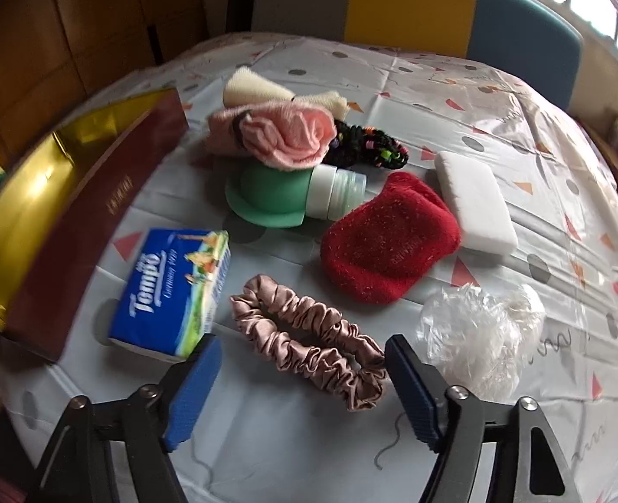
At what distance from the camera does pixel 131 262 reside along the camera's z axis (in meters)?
0.157

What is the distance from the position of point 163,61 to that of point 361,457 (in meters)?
1.445

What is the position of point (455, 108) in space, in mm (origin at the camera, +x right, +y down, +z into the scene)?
(223, -219, 319)

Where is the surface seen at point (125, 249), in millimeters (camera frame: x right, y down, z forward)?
(-135, -3, 163)

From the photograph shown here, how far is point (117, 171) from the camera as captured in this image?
160 mm

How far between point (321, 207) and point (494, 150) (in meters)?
0.261

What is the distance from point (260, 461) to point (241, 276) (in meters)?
0.105

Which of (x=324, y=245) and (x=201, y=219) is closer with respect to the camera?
(x=324, y=245)

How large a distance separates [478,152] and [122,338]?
36.0 centimetres

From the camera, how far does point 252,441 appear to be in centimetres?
10.4

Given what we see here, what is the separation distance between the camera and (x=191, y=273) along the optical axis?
126mm

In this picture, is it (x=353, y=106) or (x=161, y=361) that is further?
(x=353, y=106)

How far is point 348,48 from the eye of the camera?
17.16 inches

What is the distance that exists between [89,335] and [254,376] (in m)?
0.117

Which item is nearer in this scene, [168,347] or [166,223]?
[168,347]

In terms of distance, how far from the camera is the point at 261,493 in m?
0.087

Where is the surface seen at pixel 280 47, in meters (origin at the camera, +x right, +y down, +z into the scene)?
(-0.054, -0.415, 0.423)

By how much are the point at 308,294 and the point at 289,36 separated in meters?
0.724

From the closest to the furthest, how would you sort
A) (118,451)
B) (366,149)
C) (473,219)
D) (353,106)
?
(118,451)
(473,219)
(366,149)
(353,106)

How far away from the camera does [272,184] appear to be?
0.156m

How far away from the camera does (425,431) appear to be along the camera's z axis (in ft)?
0.203

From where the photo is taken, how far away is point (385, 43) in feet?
1.987

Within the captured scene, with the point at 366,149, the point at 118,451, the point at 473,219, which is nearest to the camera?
the point at 118,451
